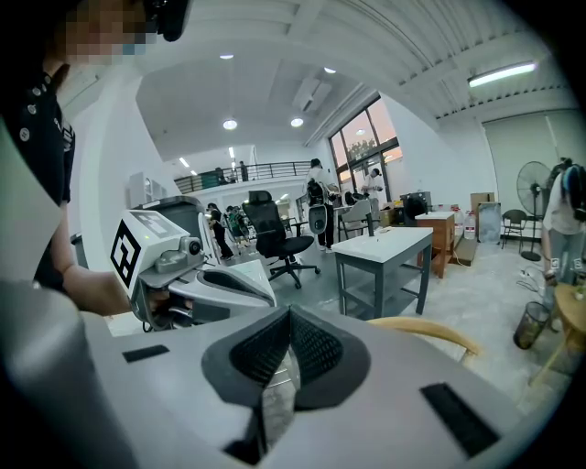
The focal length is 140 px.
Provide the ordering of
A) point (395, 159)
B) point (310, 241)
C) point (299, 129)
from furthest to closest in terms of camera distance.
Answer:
1. point (299, 129)
2. point (395, 159)
3. point (310, 241)

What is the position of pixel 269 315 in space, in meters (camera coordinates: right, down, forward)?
(-0.016, 0.054, 0.088)

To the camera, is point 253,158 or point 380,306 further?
point 253,158

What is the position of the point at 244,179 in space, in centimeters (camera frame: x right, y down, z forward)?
(-214.5, -269.4, 581.1)

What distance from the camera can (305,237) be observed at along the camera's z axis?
161.5 cm

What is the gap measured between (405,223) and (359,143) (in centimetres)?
380.6

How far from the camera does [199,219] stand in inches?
19.86

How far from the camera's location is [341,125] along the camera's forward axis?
4.84m

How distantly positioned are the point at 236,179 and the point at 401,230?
250.47 inches

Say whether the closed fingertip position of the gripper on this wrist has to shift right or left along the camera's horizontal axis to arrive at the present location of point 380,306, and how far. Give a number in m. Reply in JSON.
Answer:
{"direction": "right", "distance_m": 0.477}

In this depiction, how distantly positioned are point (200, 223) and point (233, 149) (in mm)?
6658

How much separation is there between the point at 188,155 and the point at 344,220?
672.0 centimetres

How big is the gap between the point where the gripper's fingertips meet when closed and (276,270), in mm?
1674

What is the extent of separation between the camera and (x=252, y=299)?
5.11 inches

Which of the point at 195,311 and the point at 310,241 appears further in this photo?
the point at 310,241

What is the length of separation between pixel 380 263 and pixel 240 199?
6075mm

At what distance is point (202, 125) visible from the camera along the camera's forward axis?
3.87 meters

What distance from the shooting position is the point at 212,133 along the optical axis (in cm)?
433.9

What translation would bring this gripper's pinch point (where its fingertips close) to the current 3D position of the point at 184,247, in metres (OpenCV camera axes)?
(-0.122, -0.042, 0.035)

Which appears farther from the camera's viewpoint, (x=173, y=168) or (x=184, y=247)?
(x=173, y=168)

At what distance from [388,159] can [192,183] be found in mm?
7615

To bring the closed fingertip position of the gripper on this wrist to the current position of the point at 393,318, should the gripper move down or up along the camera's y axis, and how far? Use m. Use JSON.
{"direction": "down", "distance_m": 0.182}

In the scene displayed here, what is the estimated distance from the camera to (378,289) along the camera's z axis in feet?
2.04

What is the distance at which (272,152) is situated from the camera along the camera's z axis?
6036 millimetres

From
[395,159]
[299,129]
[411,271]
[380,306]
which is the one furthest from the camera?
[299,129]

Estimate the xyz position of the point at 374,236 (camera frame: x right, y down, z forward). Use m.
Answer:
(0.611, -0.013, 0.948)

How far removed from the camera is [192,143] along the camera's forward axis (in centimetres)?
426.2
